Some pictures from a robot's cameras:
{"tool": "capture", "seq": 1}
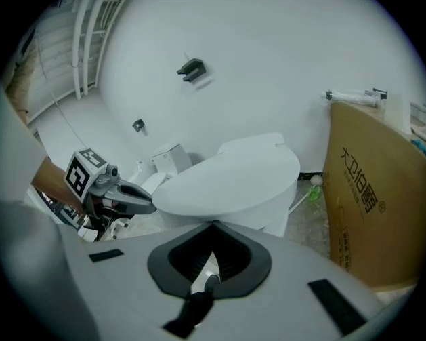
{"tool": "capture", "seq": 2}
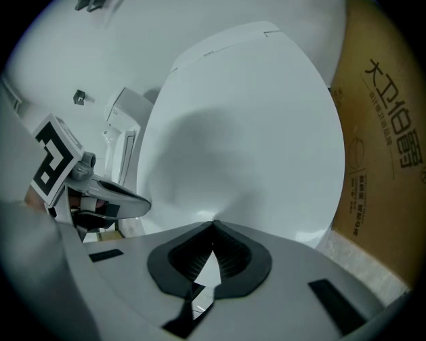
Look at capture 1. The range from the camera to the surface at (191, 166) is 101 centimetres.
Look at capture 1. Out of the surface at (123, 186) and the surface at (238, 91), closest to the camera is the surface at (123, 186).
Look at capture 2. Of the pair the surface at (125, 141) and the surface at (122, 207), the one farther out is the surface at (125, 141).
